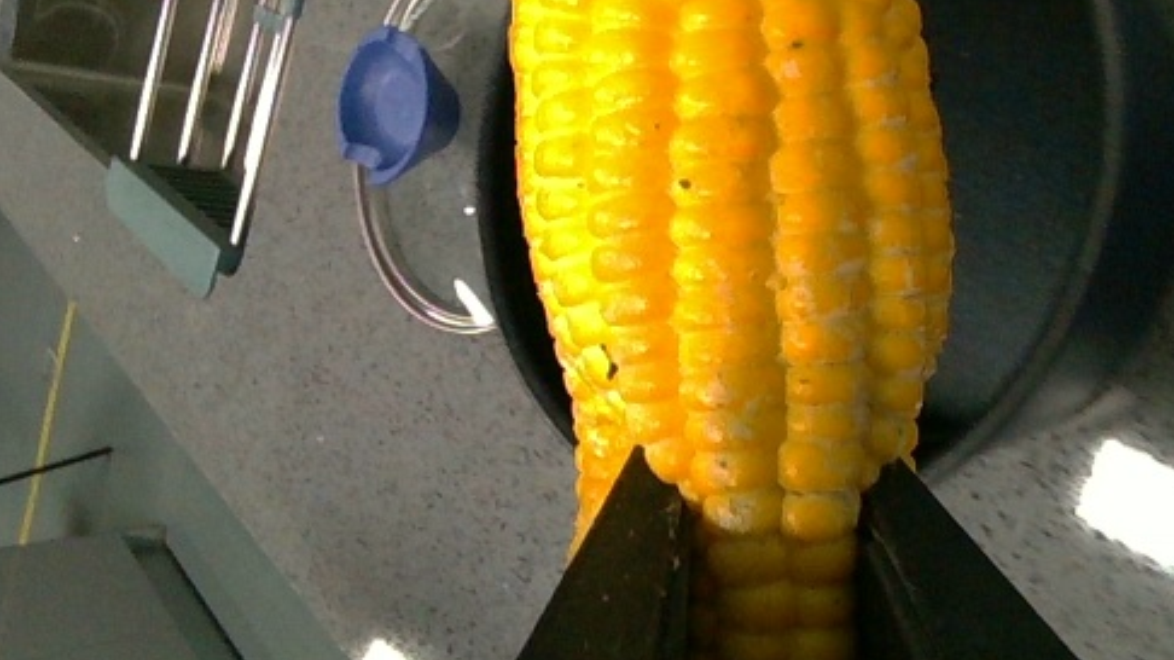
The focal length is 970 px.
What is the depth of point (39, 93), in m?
0.840
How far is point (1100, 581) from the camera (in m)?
0.229
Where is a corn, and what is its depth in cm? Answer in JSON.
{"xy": [733, 160], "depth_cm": 8.2}
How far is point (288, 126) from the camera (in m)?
0.517
